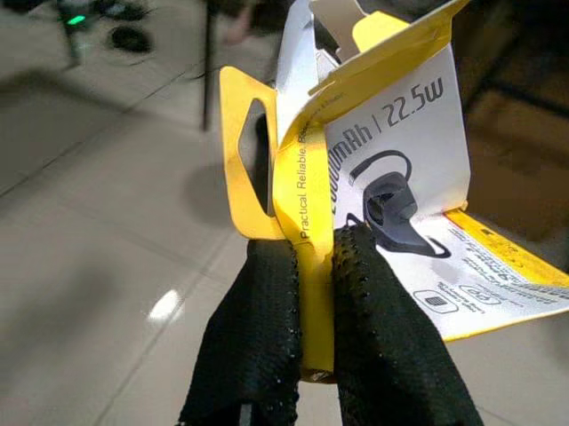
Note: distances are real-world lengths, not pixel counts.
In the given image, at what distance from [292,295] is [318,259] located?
0.062 feet

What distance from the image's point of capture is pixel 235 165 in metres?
0.098

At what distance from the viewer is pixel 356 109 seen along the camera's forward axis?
12.5 cm

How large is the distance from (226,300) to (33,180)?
3.749ft

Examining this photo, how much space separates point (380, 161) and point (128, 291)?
842 millimetres

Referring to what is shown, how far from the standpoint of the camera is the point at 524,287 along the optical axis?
13.0 centimetres

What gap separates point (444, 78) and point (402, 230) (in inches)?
2.59

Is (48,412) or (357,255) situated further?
(48,412)

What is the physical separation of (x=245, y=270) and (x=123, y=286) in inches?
34.74

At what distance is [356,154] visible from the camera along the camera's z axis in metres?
0.139

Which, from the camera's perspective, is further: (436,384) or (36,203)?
(36,203)

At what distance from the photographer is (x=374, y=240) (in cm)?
8.9

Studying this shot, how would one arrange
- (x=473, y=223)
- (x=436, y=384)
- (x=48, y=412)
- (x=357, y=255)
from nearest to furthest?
(x=436, y=384), (x=357, y=255), (x=473, y=223), (x=48, y=412)

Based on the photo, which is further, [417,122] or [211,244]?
[211,244]

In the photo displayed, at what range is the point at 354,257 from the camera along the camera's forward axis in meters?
0.079

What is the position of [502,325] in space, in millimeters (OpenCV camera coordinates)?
(63, 34, 103)

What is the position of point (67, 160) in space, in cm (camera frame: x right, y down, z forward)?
(-64.0, -13.7, 105.2)

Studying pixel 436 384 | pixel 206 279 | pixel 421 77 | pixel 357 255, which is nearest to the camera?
pixel 436 384

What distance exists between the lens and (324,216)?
9.5cm

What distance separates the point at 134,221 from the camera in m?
0.963

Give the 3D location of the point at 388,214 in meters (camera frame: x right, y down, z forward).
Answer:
(0.046, 0.003, 0.163)

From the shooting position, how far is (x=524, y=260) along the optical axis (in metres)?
0.156
